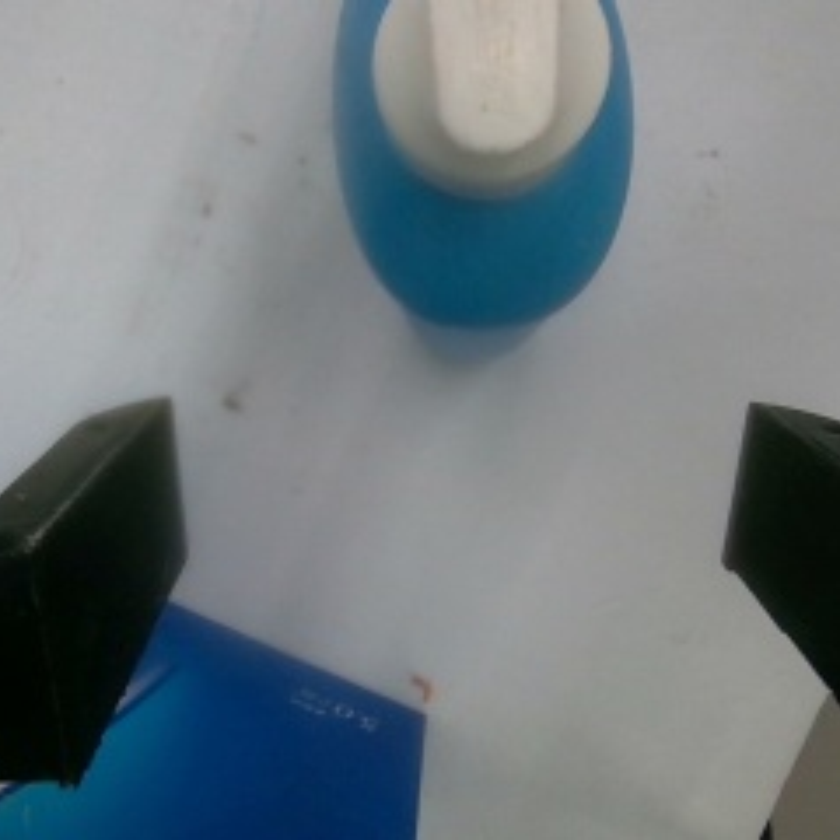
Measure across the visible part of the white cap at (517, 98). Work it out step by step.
Physical span ≈ 3.0 cm
Opposite edges: (379, 98), (600, 98)
Span in the image = 600 - 379 = 221 px
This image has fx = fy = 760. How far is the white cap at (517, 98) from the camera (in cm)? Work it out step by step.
Distance = focal length * physical span / span in the image = 760 * 3.0 / 221 = 10.3 cm
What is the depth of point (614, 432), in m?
0.291
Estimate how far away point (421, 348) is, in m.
0.295
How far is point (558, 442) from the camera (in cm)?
29.3
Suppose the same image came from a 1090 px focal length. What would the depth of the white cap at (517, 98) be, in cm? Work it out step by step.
Distance = focal length * physical span / span in the image = 1090 * 3.0 / 221 = 14.8 cm
